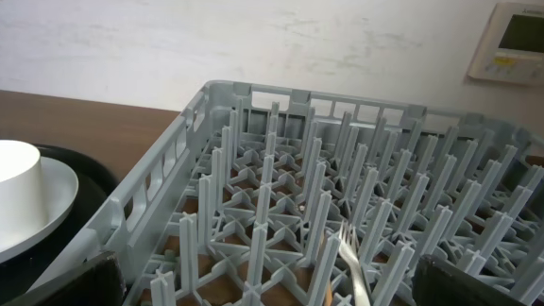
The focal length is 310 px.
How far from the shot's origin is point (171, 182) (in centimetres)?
30.8

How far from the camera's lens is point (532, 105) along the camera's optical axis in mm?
585

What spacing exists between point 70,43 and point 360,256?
621mm

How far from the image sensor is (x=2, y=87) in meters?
0.617

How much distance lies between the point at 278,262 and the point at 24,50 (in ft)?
2.102

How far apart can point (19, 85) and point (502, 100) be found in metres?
0.956

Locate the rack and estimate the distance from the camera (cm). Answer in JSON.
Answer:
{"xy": [280, 205], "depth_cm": 36.0}

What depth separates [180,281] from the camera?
260 mm

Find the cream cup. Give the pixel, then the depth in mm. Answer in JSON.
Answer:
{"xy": [2, 192], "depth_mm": 245}

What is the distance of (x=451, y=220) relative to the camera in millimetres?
349

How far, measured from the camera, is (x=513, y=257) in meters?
0.339

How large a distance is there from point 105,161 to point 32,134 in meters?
0.155

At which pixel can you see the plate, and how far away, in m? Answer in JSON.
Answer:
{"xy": [58, 200], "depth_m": 0.328}

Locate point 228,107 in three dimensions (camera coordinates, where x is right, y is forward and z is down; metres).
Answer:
(-0.072, 0.503, -0.075)

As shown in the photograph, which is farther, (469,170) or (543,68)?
(543,68)

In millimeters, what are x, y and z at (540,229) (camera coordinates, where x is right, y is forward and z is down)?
(328, 374, 94)

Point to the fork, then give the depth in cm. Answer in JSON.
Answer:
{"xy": [355, 265], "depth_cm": 28.4}

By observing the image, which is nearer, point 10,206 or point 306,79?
point 10,206

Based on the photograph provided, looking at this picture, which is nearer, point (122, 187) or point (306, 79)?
point (122, 187)

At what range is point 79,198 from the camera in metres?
0.353

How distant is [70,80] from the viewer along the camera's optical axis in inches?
23.80
